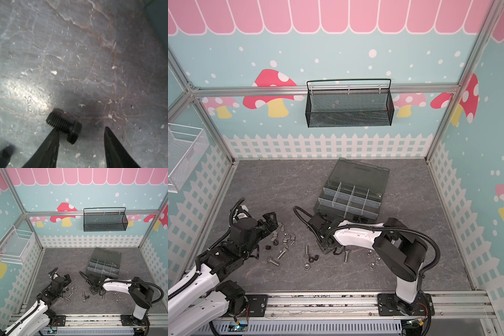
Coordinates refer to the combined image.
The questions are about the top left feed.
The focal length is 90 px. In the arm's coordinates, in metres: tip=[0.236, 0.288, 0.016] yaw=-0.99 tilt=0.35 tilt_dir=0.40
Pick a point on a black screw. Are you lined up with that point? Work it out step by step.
Black screw: at (64, 126)
Going straight down, the gripper lands at: (80, 130)
Error right in the image ≈ -0.016 m
Error up in the image ≈ 0.013 m
Image right, in the arm's axes = (cos(yaw), sin(yaw)) = (cos(-0.99), sin(-0.99)) = (0.549, -0.836)
Image up, in the arm's axes = (-sin(yaw), cos(yaw)) = (0.836, 0.549)
Move = error right × image right + error up × image up = -0.016 × (0.549, -0.836) + 0.013 × (0.836, 0.549) = (0.002, 0.021) m
Target = tip + move = (0.236, 0.288) + (0.002, 0.021) = (0.238, 0.309) m
Length of the move = √(0.002² + 0.021²) = 0.021 m
Lined up (within 0.02 m)? 0.021 ≥ 0.02, so no
